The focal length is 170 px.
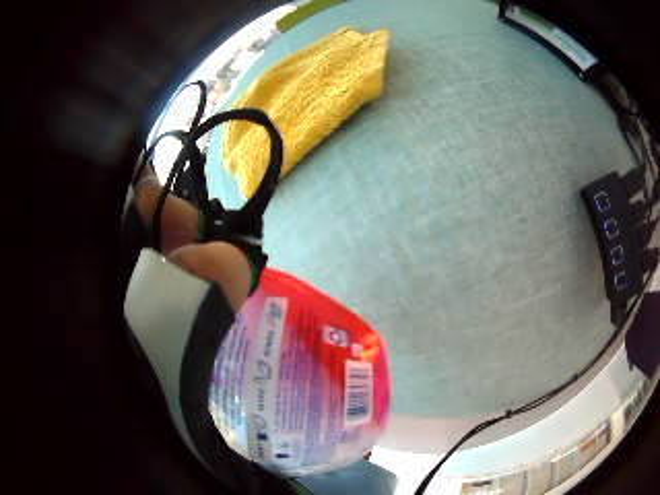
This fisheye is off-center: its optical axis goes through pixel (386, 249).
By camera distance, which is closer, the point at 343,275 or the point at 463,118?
the point at 463,118

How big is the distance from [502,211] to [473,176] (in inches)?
1.10

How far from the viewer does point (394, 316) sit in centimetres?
13.3

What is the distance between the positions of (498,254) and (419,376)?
0.142 m

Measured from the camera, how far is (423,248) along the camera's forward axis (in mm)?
110

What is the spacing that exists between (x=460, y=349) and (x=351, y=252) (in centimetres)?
12.4

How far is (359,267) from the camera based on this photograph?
5.16 inches

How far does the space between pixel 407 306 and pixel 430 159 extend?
0.106m

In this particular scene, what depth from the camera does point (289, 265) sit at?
0.161 meters

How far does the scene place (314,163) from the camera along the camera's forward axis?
4.75 inches

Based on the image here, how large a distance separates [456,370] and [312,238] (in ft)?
0.599

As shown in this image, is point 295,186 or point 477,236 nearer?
point 477,236

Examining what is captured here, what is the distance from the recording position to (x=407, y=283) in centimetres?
12.2

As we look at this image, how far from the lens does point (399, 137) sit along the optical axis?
3.74 inches

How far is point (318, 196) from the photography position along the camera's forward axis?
0.126 meters

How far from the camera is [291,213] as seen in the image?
14.2cm

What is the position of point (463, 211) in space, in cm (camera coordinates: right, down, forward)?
(4.6, -2.3, 9.5)

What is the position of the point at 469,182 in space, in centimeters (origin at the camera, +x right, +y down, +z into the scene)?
(4.9, -4.0, 8.9)

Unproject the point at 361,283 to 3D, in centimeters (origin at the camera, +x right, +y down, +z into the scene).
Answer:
(-2.0, 2.8, 13.5)
